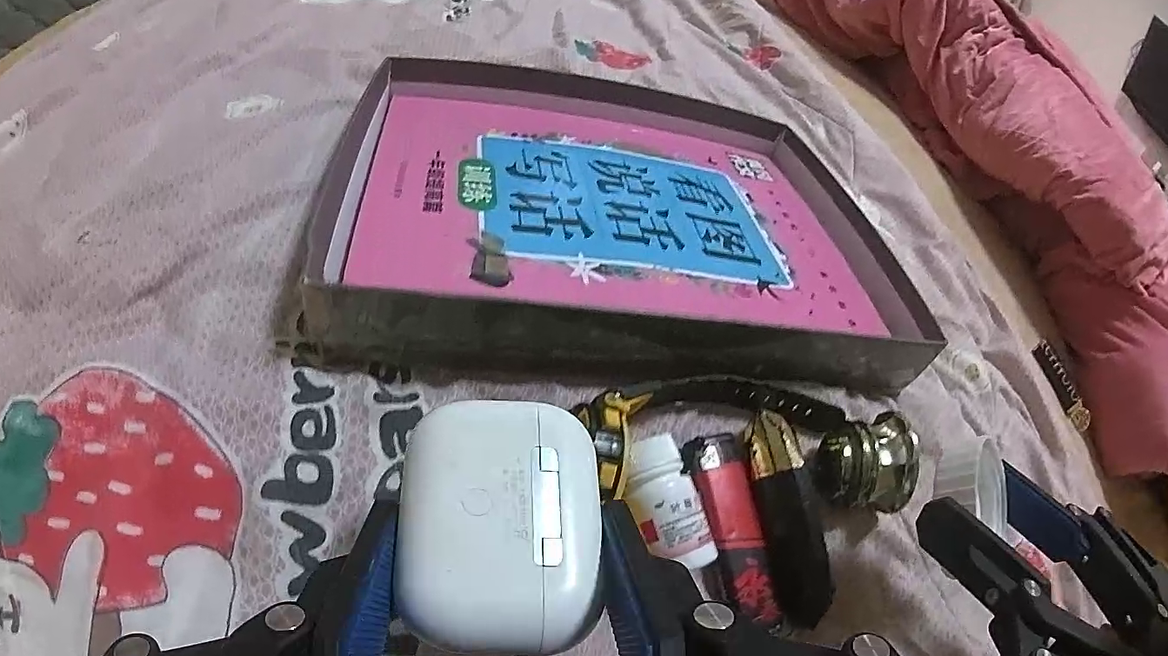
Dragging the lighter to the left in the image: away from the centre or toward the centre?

toward the centre

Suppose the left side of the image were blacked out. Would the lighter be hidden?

no

